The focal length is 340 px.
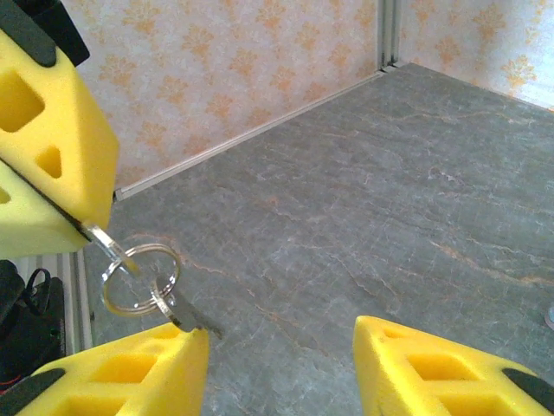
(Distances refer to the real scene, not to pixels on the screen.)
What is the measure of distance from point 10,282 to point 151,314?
143 mm

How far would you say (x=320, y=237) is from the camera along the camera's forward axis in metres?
0.431

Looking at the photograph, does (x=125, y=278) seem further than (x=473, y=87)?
No

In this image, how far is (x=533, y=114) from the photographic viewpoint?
1.699 ft

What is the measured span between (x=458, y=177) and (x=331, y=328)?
0.274 meters

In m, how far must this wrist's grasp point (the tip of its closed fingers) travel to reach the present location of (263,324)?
0.285

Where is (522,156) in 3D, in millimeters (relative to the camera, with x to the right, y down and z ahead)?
(333, -67, 461)

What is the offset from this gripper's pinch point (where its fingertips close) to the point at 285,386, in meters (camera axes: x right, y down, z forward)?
(0.004, 0.134, 0.222)

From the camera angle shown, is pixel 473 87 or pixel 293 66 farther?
pixel 293 66

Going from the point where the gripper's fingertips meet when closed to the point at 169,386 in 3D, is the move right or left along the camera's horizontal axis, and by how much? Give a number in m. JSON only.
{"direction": "left", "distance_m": 0.022}

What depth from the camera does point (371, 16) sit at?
2.329ft

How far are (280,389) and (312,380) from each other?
0.099 ft

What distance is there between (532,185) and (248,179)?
0.388m

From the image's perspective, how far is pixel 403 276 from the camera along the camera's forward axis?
1.213ft

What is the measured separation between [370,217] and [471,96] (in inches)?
13.02

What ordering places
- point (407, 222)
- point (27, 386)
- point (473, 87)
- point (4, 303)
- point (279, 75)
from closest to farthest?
1. point (27, 386)
2. point (4, 303)
3. point (407, 222)
4. point (473, 87)
5. point (279, 75)

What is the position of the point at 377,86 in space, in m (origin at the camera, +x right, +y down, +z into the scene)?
(0.193, -0.236, 0.668)

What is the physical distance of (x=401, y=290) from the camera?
0.360 m

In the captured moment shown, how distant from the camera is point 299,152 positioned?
0.564 meters

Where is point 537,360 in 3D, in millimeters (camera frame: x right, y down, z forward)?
(223, 134, 291)

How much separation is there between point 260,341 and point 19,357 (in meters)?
0.250

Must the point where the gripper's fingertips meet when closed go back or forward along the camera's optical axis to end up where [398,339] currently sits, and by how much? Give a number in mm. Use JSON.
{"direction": "back", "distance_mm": 18}

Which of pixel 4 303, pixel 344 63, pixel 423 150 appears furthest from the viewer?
pixel 344 63

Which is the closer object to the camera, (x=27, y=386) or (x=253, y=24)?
(x=27, y=386)

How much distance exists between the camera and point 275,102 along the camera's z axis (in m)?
0.719

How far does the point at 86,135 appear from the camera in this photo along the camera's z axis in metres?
0.078

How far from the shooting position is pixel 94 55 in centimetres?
52.1
